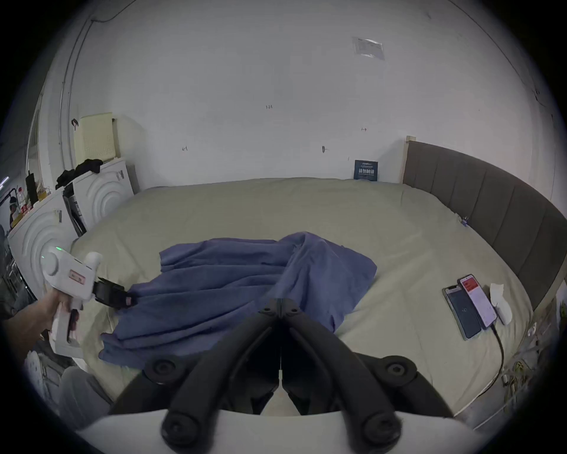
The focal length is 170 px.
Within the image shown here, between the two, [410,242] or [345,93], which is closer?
[410,242]

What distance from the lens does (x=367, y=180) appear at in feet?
3.346

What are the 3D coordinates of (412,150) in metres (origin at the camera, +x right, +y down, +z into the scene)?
(0.820, -0.486, 0.782)

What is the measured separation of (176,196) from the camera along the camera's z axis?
2.733 feet

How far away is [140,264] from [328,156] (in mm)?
1107

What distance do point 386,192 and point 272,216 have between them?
613 millimetres

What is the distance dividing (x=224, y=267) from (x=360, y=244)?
33.8cm

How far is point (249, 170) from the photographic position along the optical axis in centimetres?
107.7

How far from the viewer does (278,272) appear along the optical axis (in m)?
0.314

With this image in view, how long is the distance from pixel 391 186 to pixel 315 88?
75.6cm

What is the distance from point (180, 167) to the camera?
1069mm

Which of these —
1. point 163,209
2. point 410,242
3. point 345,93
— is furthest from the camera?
point 345,93

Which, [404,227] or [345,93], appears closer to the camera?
[404,227]

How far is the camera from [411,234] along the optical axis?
42.6 cm

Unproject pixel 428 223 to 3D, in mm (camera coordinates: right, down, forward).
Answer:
(528, -15, 459)

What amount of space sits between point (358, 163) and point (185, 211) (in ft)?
3.478

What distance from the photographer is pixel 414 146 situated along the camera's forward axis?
761 mm

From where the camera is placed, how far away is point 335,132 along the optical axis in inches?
36.34

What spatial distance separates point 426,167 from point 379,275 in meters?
0.816

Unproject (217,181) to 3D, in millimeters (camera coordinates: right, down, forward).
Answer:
(-477, -334, 1119)

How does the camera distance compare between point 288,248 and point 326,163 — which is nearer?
point 288,248

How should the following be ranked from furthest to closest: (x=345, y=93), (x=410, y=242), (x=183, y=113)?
1. (x=183, y=113)
2. (x=345, y=93)
3. (x=410, y=242)

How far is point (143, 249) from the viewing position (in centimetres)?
41.0
